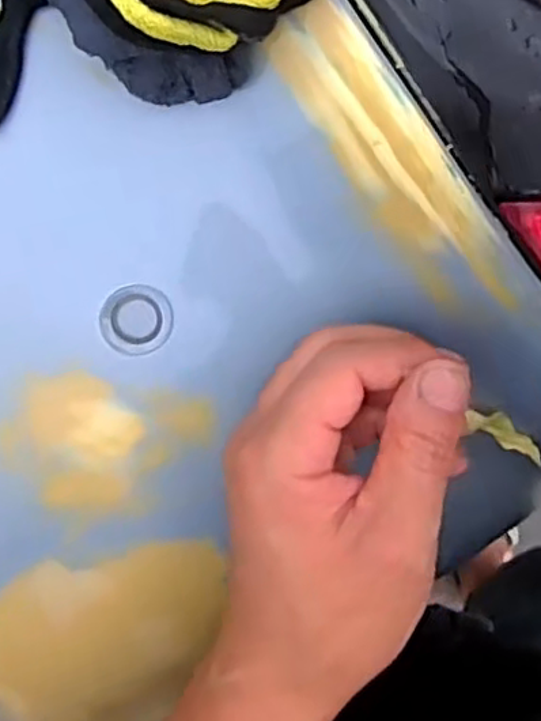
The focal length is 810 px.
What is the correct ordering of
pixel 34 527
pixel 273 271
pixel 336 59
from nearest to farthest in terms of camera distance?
pixel 336 59 < pixel 273 271 < pixel 34 527

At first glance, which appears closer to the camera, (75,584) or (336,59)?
(336,59)

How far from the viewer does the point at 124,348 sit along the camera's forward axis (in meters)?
0.297

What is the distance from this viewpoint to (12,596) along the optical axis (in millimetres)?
331

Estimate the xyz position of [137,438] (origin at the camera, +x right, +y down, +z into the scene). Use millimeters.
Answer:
(-49, 26, 311)

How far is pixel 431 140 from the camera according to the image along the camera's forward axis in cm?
25.9

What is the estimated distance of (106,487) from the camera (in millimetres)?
317

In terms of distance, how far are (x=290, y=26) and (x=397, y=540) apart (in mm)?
162

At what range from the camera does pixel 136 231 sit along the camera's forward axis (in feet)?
0.937

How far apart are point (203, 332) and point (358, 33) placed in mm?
119

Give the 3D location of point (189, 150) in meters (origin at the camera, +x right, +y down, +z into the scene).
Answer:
(-0.028, -0.073, 0.271)

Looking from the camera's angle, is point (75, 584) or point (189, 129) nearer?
point (189, 129)

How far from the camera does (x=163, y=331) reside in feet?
0.975

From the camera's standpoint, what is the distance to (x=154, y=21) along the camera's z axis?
0.693 feet

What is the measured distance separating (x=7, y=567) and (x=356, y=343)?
0.159 meters

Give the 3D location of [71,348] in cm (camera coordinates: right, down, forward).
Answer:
(-7.1, -0.6, 29.7)

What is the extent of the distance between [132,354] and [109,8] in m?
0.128

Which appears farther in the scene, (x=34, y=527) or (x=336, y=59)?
(x=34, y=527)

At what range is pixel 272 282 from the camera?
28.5cm

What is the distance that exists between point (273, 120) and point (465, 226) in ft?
0.244

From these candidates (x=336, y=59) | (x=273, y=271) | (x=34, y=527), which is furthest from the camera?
(x=34, y=527)

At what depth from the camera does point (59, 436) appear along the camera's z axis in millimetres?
306

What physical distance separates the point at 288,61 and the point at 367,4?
3.3cm
